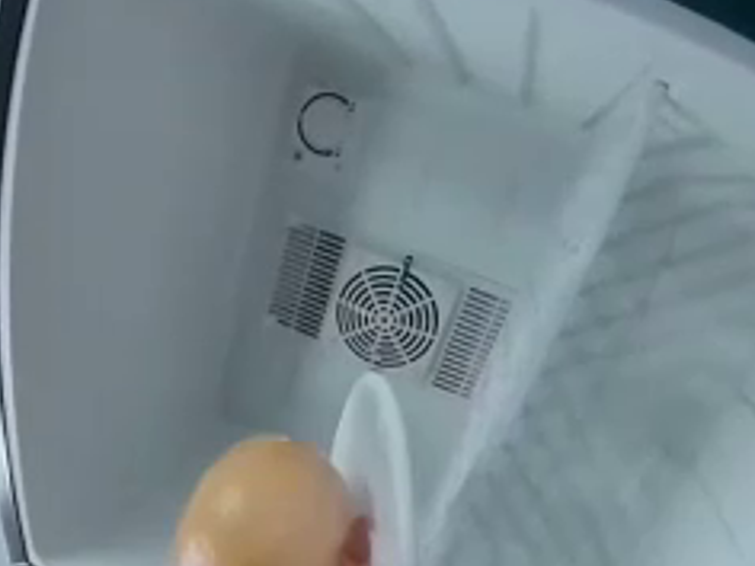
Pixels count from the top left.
Input: Give me the range from the camera to the food.
Output: around 13.9 cm
Input: gripper aperture needed for the round fan vent?
Output: around 8.0 cm
Input: Give the depth of the round fan vent relative to the camera.
Output: around 36.8 cm
